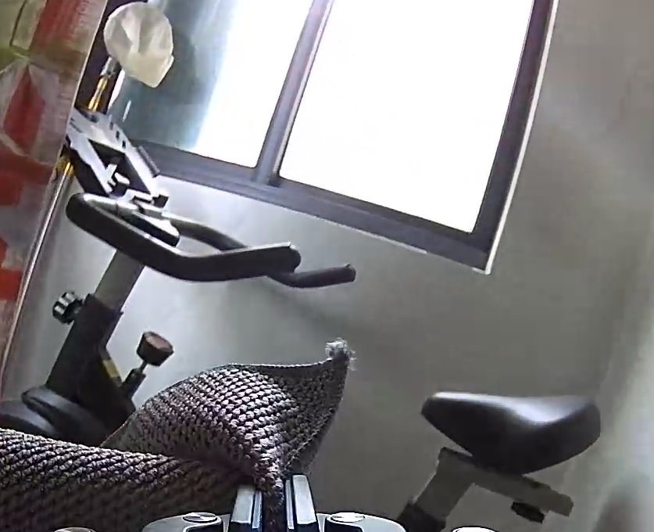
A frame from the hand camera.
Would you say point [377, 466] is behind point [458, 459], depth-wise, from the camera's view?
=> yes
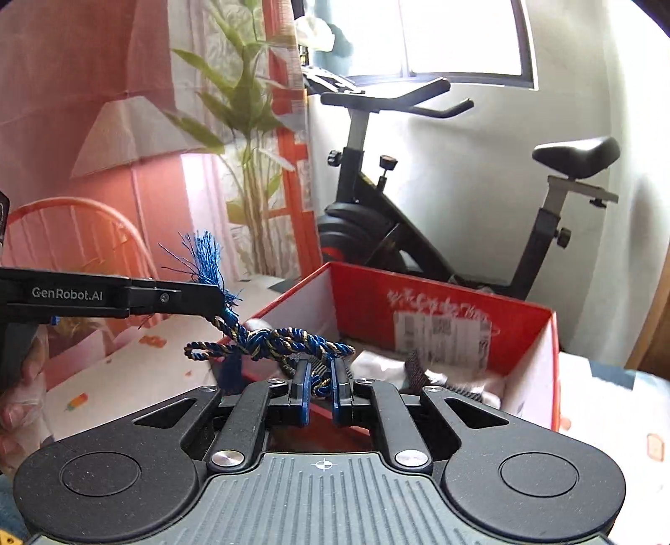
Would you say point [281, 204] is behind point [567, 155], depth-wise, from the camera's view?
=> yes
